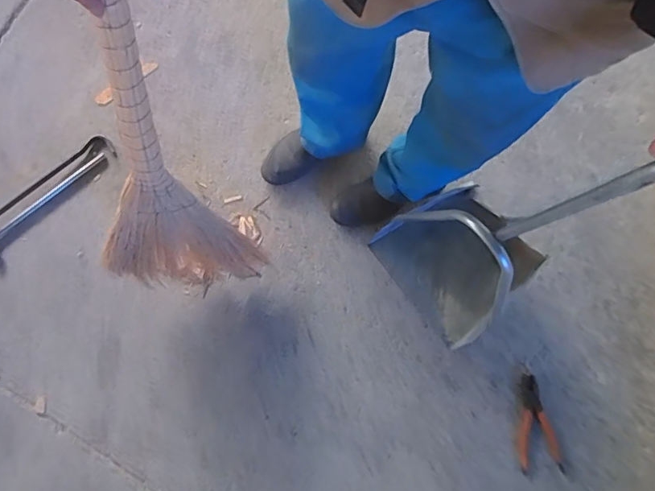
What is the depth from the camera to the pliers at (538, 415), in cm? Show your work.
Edges: (523, 372), (565, 473)
Actual size across the line of sight ≈ 23.7 cm
Size in pixels = √((565 - 523)² + (473 - 372)²) = 109 px
Focal length ≈ 490 px
Depth = focal length × actual size / size in pixels = 490 × 23.7 / 109 = 106.5 cm
